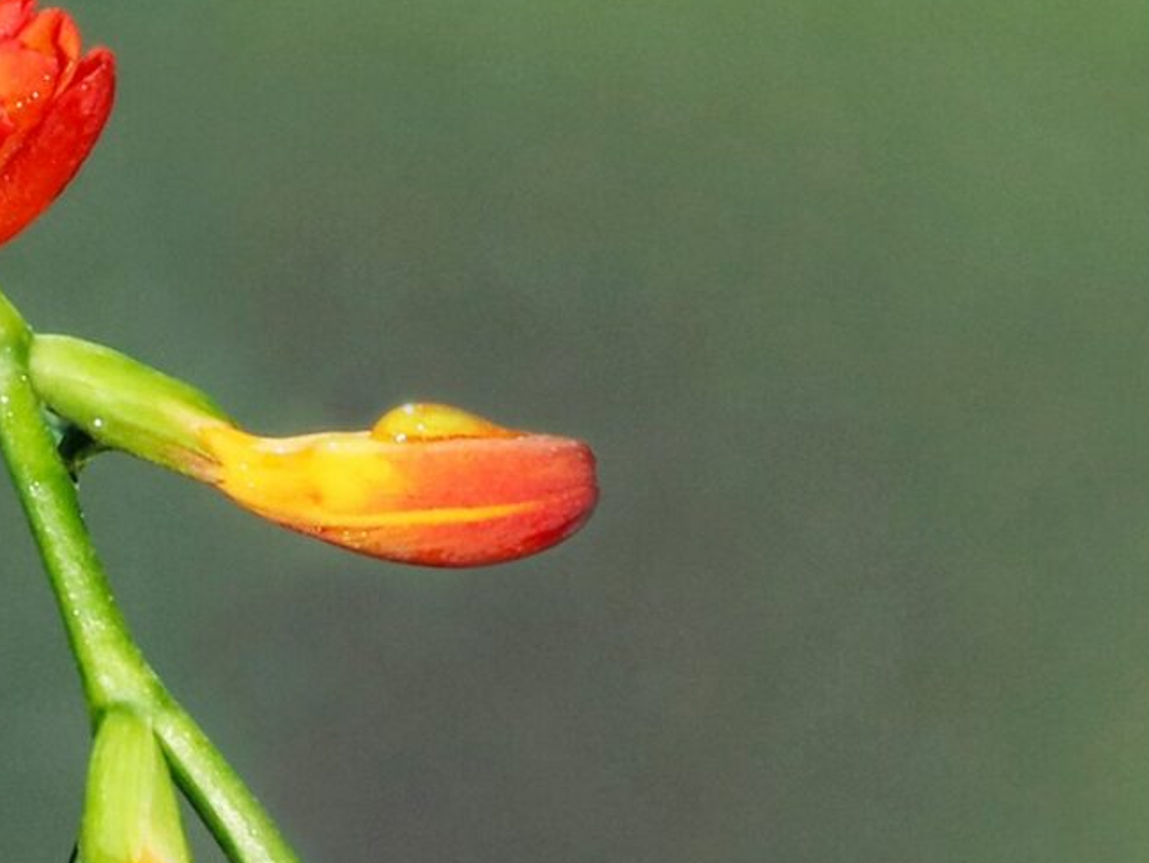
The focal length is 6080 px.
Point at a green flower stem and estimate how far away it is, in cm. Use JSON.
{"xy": [34, 498], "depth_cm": 24.9}
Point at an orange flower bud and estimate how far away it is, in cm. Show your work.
Pixel: (409, 486)
Edge pixels: (197, 472), (592, 495)
Size in the image = sqrt((592 - 197)^2 + (495 - 472)^2) = 396 px
Physical size ≈ 1.7 cm
Depth = focal length * physical size / size in the image = 6080 * 1.7 / 396 = 26.1 cm
